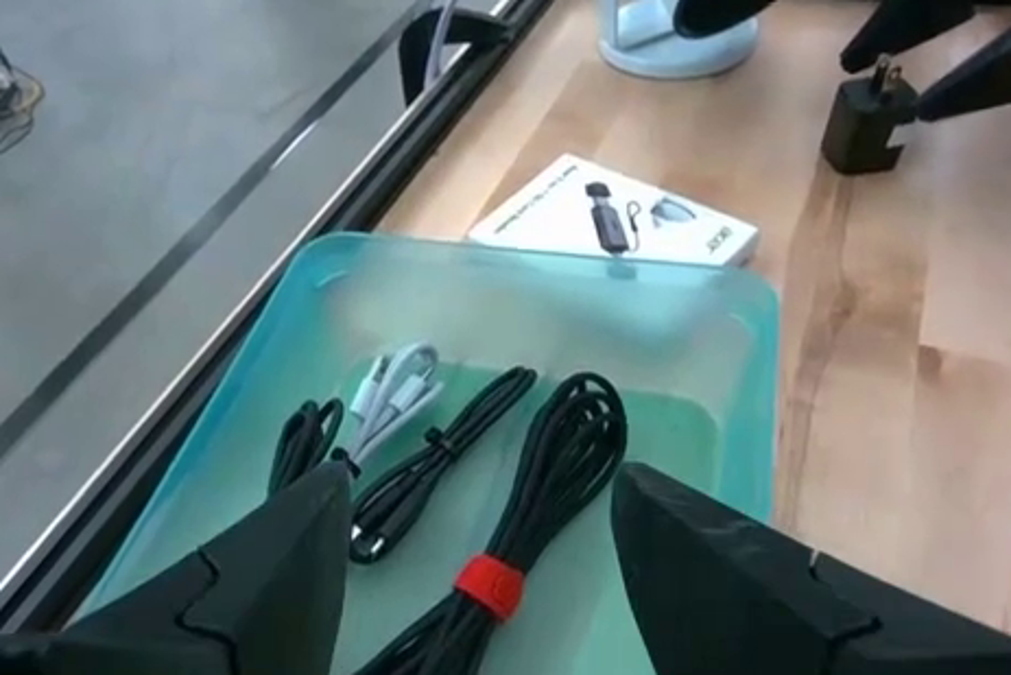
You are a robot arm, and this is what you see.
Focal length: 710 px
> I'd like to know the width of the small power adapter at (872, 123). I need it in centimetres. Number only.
4.0
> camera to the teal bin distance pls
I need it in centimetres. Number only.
29.0
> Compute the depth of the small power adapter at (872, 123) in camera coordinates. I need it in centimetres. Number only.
35.9
